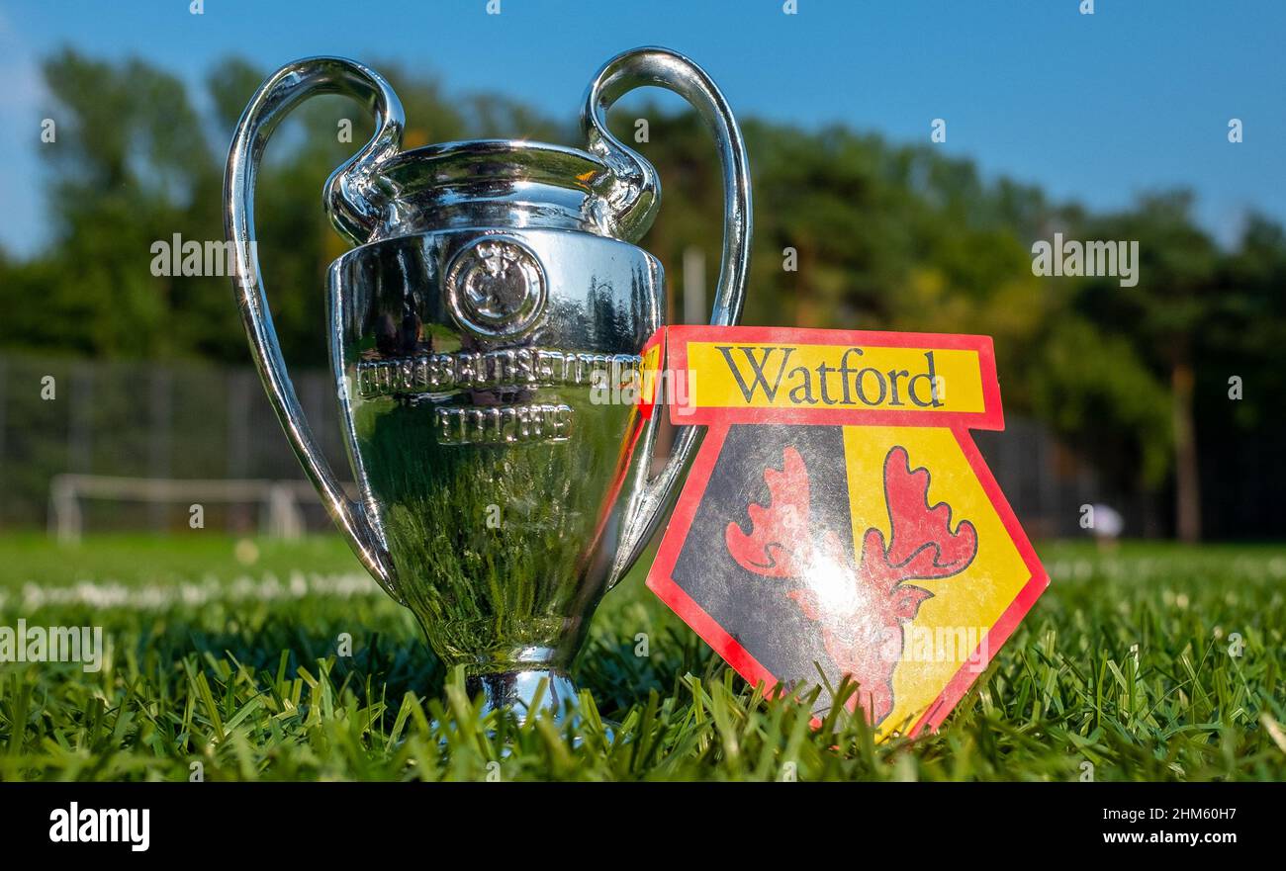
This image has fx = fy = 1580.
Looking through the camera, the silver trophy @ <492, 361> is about 32 centimeters away.
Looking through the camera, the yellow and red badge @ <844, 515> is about 34 centimeters away.
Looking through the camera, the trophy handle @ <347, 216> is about 34 centimeters away.
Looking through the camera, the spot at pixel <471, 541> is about 33 centimeters away.
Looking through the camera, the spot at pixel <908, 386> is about 35 centimeters away.
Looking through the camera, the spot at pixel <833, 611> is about 33 centimeters away.
